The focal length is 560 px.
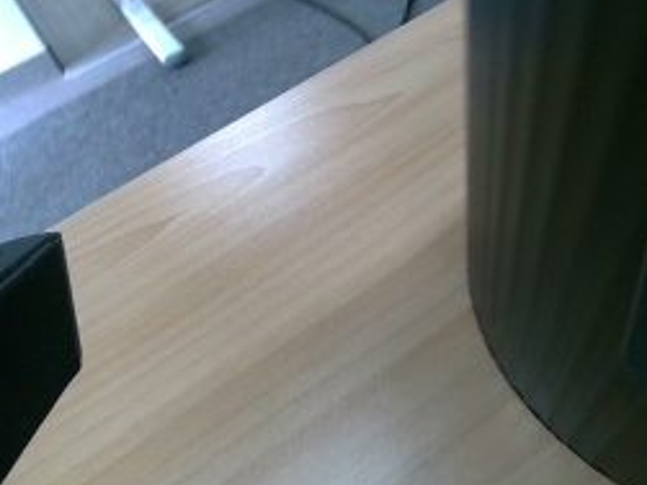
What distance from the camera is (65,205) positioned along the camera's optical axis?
120.3cm

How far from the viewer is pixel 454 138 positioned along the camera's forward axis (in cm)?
27.8

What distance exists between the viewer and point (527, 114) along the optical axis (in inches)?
4.76

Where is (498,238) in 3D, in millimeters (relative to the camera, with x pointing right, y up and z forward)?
(50, 1, 160)

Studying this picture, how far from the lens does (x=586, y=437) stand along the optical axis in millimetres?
171

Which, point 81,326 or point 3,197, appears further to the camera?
point 3,197

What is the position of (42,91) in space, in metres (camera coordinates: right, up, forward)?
(-0.730, 0.391, 1.460)

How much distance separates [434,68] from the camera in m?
0.312

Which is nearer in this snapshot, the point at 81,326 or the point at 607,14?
the point at 607,14

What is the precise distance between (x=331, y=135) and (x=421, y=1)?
131.0 centimetres

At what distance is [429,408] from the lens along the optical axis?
0.200 m

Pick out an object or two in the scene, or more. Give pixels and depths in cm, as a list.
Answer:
- bin [599, 153]: 9.8 cm

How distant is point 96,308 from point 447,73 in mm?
216

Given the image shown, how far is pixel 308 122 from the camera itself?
302 millimetres

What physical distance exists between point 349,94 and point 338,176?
0.198ft

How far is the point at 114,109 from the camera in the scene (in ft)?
4.506

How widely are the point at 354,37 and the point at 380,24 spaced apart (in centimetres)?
7.6

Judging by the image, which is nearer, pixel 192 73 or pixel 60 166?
pixel 60 166
